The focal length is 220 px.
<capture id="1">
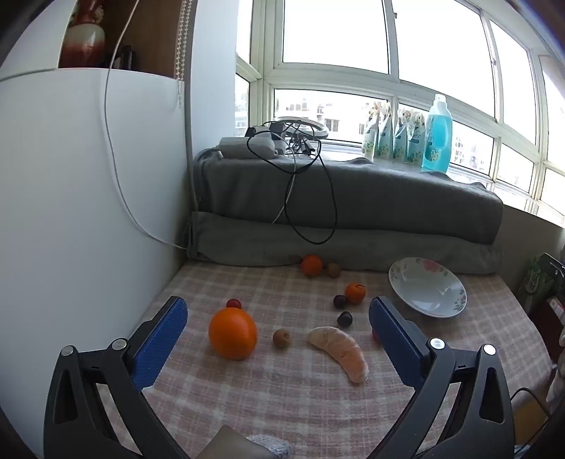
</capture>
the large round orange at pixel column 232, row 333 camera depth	24.1 cm.
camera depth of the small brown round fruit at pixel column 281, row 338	27.4 cm.
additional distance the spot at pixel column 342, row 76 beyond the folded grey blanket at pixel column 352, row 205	43.7 cm.
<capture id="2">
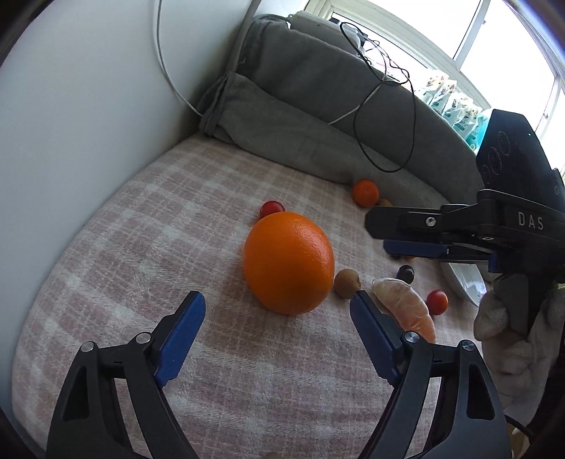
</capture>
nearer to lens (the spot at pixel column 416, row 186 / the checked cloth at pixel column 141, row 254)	The checked cloth at pixel column 141, row 254.
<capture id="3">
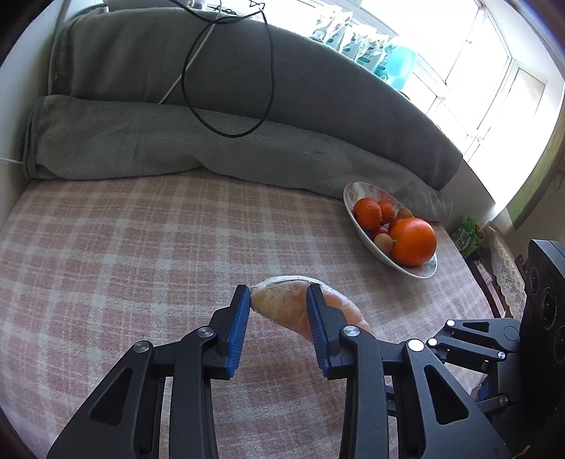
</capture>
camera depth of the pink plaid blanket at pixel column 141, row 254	15.3 cm.
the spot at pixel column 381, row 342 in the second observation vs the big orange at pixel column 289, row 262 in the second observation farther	The big orange at pixel column 289, row 262 in the second observation.
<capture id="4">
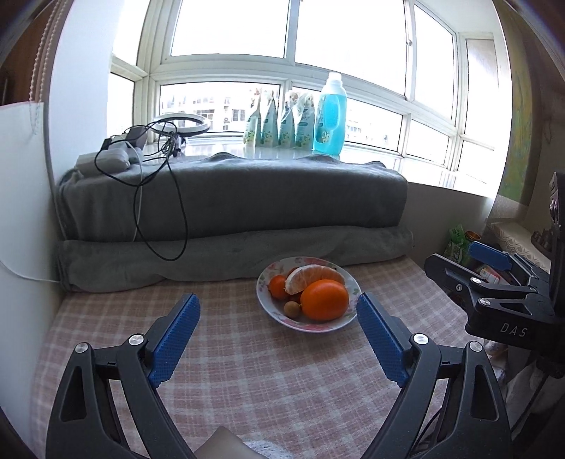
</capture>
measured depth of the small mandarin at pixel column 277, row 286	34.4 cm.
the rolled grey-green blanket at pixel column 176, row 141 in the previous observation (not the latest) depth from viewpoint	20.2 cm.
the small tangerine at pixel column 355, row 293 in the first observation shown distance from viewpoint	34.4 cm.
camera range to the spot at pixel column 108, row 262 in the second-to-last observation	13.5 cm.
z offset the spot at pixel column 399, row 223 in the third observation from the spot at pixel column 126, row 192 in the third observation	6.8 cm.
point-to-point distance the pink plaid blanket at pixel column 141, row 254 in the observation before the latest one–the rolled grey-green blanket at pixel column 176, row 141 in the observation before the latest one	12.8 cm.
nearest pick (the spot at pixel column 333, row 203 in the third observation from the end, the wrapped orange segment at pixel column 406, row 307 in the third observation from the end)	The wrapped orange segment at pixel column 406, row 307 in the third observation from the end.
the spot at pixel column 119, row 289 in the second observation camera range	11.9 cm.
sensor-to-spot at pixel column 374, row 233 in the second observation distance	11.8 cm.
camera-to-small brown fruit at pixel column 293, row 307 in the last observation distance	31.8 cm.
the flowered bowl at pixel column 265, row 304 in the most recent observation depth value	32.0 cm.
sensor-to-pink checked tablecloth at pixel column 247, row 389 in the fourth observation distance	22.3 cm.
